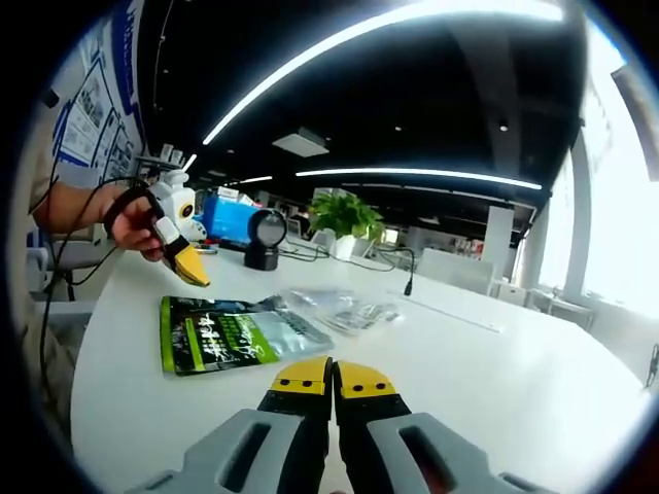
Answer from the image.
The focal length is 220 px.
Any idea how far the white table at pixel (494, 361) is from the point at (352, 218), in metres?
0.813 metres.
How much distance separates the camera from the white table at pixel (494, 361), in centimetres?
21.9 centimetres.
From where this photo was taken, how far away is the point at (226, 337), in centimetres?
16.2 centimetres.
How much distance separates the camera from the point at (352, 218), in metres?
0.954 metres.
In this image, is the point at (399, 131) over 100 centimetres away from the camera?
Yes.
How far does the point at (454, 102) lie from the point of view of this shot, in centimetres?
189.7 centimetres.
